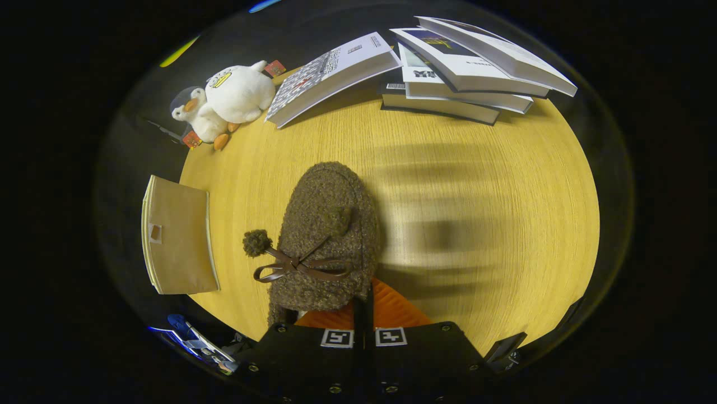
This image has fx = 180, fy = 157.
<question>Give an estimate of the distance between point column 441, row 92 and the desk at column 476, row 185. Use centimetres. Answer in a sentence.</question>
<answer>Taking depth into account, point column 441, row 92 and the desk at column 476, row 185 are 13.3 cm apart.</answer>
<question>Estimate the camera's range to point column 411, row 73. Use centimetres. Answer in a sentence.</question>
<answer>Relative to the camera, point column 411, row 73 sits at a depth of 14.7 cm.</answer>
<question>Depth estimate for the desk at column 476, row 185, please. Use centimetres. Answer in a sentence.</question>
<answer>The z-distance from the camera to the desk at column 476, row 185 is 19.0 cm.</answer>
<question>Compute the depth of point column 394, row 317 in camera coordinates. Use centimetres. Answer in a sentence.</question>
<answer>Along the camera's viewing axis, point column 394, row 317 is 8.5 cm out.</answer>
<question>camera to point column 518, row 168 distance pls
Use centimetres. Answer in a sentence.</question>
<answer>Point column 518, row 168 has a depth from the camera of 17.5 cm.</answer>
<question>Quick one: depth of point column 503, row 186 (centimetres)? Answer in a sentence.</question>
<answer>The estimated depth of point column 503, row 186 from the camera is 18.0 cm.</answer>
